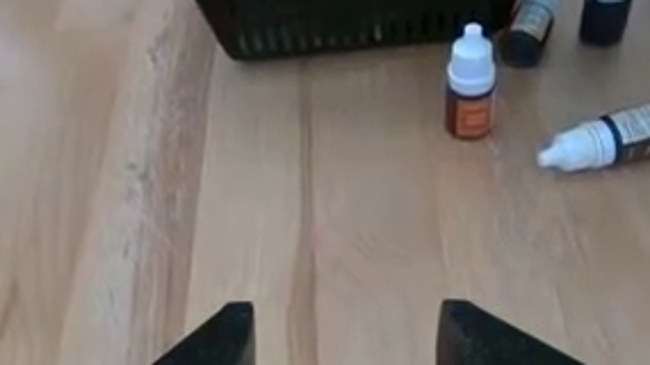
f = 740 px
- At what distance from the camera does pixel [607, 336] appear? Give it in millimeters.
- About 245 mm
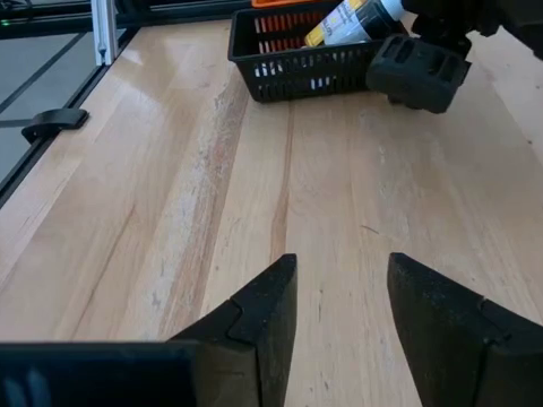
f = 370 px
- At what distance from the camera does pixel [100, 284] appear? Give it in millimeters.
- About 248 mm
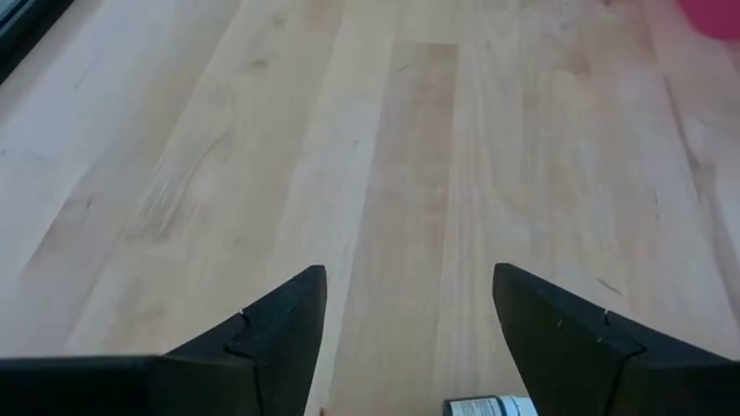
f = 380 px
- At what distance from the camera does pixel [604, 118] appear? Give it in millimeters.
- About 234 mm
